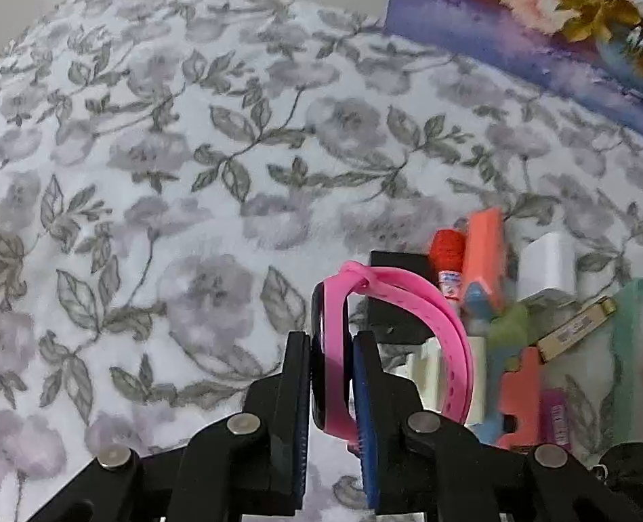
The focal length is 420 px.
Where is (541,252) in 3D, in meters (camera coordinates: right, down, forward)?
(0.147, -0.004, 0.250)

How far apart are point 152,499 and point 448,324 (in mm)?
99

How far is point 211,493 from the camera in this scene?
0.197ft

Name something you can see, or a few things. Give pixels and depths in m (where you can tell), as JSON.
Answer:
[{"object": "floral cloth", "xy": [125, 212], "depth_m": 0.288}, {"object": "pink watch", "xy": [382, 348]}]

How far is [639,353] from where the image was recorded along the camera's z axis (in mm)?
247

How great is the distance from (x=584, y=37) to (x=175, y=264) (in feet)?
1.47

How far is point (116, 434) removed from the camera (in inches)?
8.51

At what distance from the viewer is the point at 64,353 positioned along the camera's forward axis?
23.6 centimetres

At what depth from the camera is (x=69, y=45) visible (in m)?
0.40

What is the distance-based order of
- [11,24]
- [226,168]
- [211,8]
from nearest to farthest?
[226,168]
[211,8]
[11,24]

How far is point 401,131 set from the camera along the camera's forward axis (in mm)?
341

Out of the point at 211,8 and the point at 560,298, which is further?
the point at 211,8

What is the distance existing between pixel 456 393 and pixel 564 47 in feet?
1.34

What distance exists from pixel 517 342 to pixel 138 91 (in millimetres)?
392

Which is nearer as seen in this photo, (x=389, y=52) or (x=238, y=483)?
(x=238, y=483)

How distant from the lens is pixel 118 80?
0.36 m

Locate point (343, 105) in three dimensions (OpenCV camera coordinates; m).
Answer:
(0.019, -0.139, 0.353)

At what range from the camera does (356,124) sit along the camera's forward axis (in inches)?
13.45
